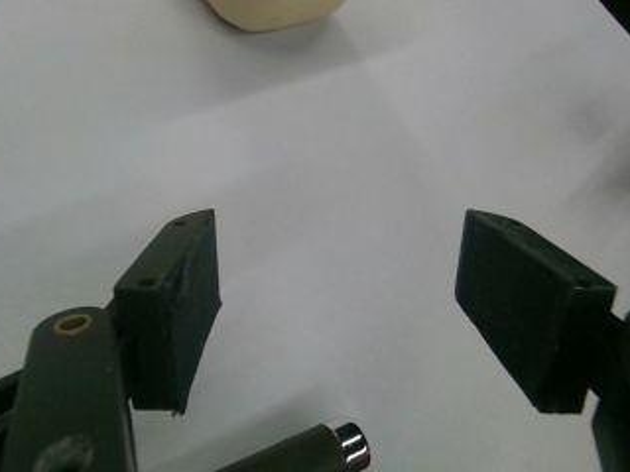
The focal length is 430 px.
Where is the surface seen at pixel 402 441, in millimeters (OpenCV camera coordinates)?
(33, 78, 163)

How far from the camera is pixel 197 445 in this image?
131 millimetres

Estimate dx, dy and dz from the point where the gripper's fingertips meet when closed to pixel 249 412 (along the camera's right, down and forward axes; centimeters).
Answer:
(-2.7, 5.7, 3.0)

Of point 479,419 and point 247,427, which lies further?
point 479,419

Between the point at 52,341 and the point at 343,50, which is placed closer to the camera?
the point at 52,341

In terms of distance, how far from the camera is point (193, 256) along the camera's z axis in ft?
0.278

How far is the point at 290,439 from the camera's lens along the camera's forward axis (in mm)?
131

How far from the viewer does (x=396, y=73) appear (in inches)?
9.89

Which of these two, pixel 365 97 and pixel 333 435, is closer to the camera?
pixel 333 435

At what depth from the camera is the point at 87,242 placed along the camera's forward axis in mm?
139

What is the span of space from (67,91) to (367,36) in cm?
16.9

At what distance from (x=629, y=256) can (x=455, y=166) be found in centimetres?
14.5

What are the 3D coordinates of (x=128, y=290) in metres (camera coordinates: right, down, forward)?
(-0.030, 0.009, 0.068)

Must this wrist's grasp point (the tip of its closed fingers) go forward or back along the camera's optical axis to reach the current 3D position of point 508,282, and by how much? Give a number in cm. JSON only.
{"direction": "back", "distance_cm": 2.5}

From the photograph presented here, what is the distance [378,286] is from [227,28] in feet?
0.465

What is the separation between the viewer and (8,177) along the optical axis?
0.135 metres

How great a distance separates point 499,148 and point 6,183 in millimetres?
256

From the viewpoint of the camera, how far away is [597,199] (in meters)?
0.298

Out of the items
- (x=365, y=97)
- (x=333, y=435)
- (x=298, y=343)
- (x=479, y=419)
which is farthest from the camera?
(x=365, y=97)

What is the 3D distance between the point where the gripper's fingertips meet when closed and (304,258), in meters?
0.064

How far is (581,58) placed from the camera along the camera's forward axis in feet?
1.211

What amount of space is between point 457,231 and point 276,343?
118 millimetres

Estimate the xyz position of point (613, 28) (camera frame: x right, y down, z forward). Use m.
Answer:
(0.286, -0.200, 0.422)

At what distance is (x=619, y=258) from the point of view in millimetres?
282

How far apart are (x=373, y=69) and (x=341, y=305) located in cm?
14.2

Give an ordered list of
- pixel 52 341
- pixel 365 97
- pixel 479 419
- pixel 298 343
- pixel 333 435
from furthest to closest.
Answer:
pixel 365 97, pixel 479 419, pixel 298 343, pixel 333 435, pixel 52 341

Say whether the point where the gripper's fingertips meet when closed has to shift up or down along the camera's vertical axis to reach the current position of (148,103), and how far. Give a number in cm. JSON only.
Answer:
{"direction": "up", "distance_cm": 5.6}
